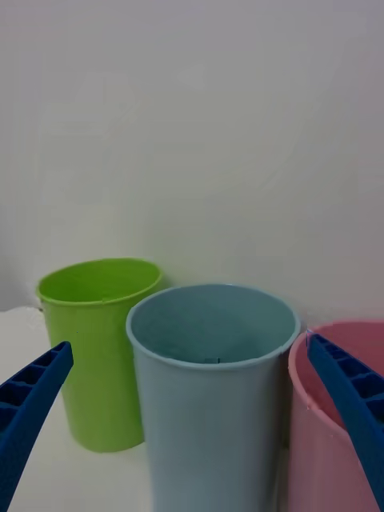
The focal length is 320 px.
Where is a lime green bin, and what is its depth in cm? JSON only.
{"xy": [100, 397], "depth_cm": 38.6}
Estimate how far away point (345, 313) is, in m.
0.325
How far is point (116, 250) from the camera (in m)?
0.542
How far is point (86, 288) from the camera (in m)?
0.481
